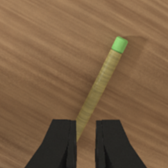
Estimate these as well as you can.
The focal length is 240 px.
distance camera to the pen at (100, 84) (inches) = 6.3
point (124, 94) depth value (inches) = 6.7
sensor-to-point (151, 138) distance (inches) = 7.0
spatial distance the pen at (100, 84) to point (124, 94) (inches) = 0.9
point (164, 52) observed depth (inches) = 6.3
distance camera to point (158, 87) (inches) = 6.6
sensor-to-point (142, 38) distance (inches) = 6.3
